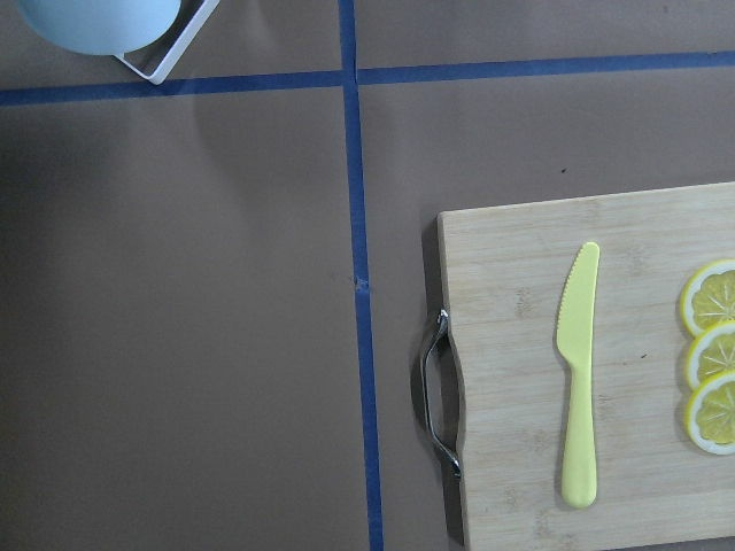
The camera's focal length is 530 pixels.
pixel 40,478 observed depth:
14.1 inches
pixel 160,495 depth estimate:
14.3 inches
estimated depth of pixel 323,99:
13.6 inches
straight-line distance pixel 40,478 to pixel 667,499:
16.7 inches
